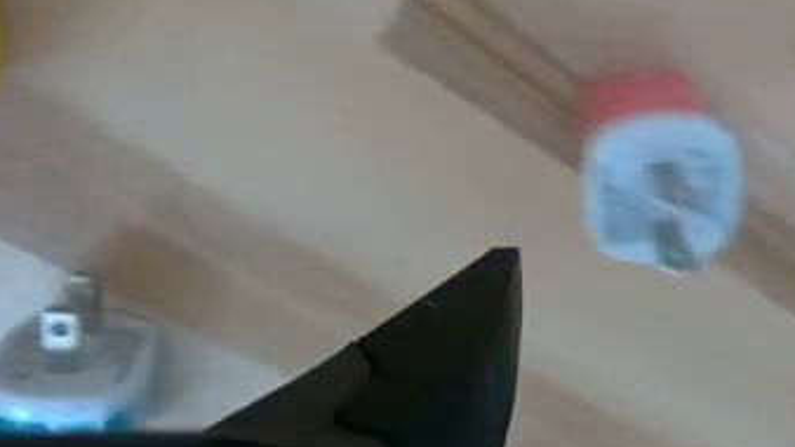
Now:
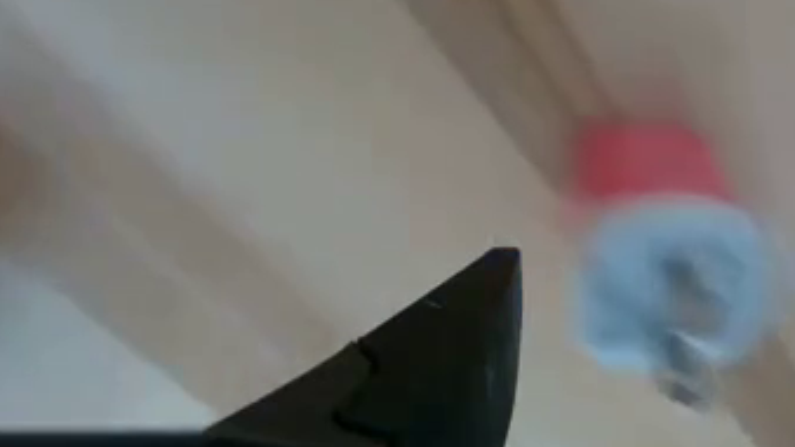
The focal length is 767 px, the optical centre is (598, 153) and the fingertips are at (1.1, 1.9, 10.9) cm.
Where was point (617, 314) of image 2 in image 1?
[620, 212]
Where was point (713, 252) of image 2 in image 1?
[691, 155]
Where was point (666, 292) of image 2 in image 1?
[658, 190]
